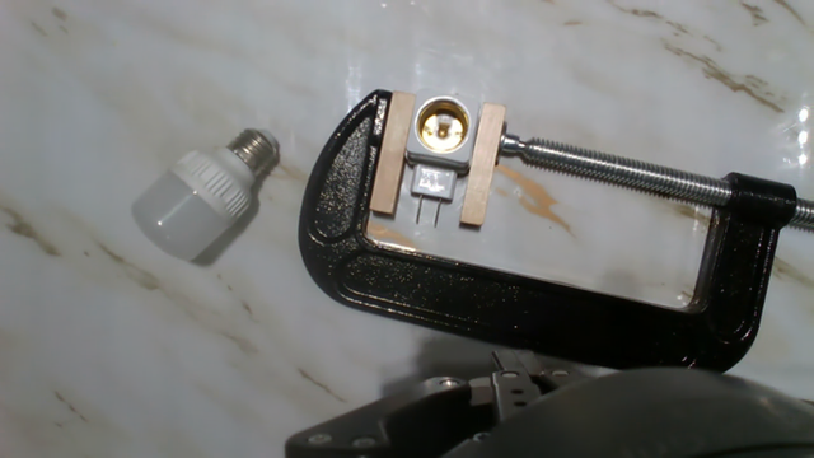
- Trimming a strip off just one side edge, which side, left or right, would you crop to cut out the light bulb near (204, 191) but keep the grey socket near (443, 127)?
= left
- If something were placed exactly halfway between the light bulb near (204, 191) and the grey socket near (443, 127), would it appear to the right of the light bulb near (204, 191)?
= yes
